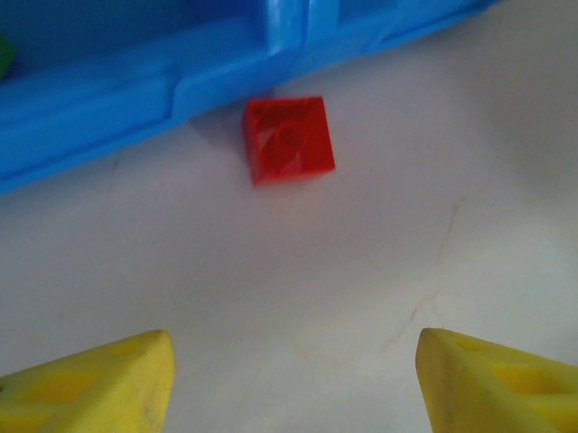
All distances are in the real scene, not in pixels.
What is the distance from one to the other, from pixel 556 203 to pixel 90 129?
0.785ft

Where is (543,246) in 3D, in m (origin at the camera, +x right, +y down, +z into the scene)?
(0.145, 0.018, 0.201)

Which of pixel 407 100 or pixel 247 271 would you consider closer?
pixel 247 271

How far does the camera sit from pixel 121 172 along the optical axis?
144 millimetres

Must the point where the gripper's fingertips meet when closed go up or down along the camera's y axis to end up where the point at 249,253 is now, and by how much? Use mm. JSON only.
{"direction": "up", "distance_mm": 18}

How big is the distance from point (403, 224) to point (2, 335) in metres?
0.174

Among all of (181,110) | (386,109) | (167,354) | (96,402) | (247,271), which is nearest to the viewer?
(96,402)

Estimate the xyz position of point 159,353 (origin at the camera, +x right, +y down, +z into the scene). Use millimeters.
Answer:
(-31, 33, 85)

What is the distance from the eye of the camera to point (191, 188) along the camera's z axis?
15.1 centimetres

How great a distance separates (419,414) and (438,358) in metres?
0.115

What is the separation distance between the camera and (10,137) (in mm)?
90

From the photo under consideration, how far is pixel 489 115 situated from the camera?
0.198m

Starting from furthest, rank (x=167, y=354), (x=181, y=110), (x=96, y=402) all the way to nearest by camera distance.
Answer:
(x=181, y=110)
(x=167, y=354)
(x=96, y=402)

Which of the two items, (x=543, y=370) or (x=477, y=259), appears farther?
(x=477, y=259)

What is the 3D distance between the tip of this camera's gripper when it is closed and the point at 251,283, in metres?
0.064

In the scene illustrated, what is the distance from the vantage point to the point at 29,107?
0.088m

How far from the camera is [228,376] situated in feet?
0.490

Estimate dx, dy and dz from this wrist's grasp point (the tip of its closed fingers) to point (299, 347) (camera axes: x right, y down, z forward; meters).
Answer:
(0.003, 0.024, 0.065)

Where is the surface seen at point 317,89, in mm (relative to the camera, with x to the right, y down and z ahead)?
(13, -61, 170)

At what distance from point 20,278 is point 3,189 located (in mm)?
38

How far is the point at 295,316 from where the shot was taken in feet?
0.522

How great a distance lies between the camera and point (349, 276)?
0.549 ft

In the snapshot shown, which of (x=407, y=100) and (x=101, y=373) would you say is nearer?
(x=101, y=373)

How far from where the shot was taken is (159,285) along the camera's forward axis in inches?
5.71

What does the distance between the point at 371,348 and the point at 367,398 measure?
2.3 cm

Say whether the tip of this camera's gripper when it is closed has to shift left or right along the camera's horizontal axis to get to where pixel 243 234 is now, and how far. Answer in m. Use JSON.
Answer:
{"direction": "left", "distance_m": 0.022}

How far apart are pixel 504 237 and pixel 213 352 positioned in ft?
0.535
